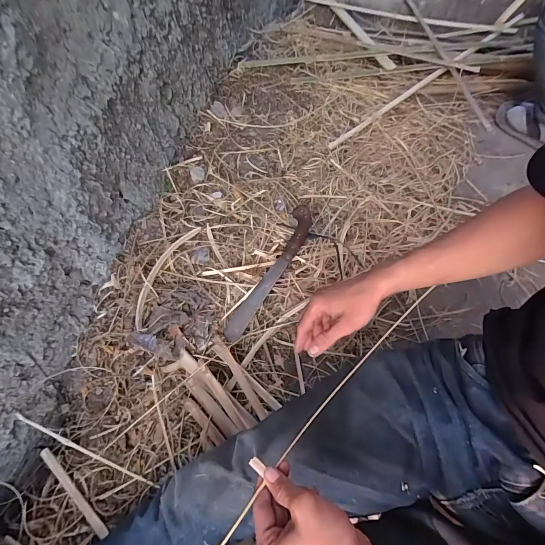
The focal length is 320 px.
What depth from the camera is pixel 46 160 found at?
65.2 centimetres

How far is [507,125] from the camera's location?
3.660 ft

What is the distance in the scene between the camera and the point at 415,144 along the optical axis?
107.2 cm

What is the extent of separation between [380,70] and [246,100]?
53.4 cm

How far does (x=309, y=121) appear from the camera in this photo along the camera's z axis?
3.847 feet

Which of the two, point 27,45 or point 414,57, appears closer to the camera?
point 27,45

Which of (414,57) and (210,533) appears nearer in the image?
(210,533)

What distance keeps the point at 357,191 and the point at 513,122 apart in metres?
0.639

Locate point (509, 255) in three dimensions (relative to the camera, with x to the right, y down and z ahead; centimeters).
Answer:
(29.7, -2.2, 40.3)

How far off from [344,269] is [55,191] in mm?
702

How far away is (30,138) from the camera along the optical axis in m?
0.615

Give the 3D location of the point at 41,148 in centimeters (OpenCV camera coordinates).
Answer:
(-46.0, -24.6, 63.9)

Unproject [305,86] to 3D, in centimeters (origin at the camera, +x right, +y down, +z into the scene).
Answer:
(13.0, -73.2, 126.0)

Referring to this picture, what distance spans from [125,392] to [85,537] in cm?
26.5

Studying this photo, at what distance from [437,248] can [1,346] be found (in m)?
0.789

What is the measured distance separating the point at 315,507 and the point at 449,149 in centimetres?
113.6

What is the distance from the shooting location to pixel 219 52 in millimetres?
1261

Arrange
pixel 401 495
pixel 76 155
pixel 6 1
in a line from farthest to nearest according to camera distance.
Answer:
1. pixel 76 155
2. pixel 6 1
3. pixel 401 495

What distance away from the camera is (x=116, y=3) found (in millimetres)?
779

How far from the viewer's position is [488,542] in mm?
318

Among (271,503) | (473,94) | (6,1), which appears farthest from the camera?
(473,94)

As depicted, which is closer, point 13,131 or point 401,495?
point 401,495

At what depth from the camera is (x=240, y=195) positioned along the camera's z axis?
3.226 feet
